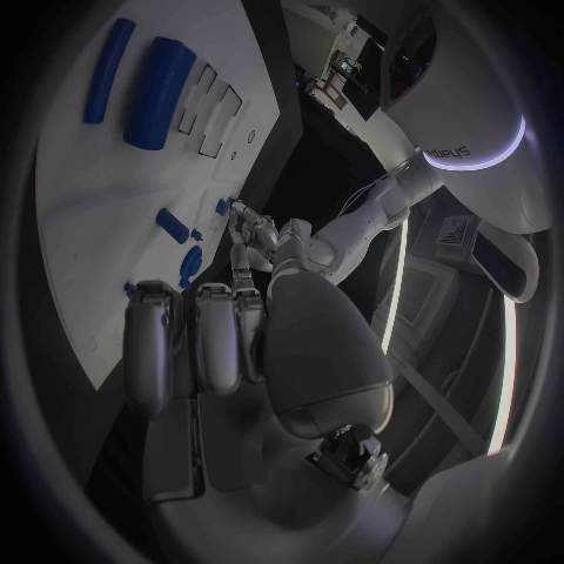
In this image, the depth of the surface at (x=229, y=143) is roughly 203 millimeters.
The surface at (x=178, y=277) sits 289 millimeters from the camera.
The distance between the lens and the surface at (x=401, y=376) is 1765 millimeters.
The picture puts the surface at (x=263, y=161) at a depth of 426 millimeters.
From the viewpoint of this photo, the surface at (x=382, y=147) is 2107 millimeters away.
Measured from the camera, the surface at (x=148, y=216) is 124 millimeters away.
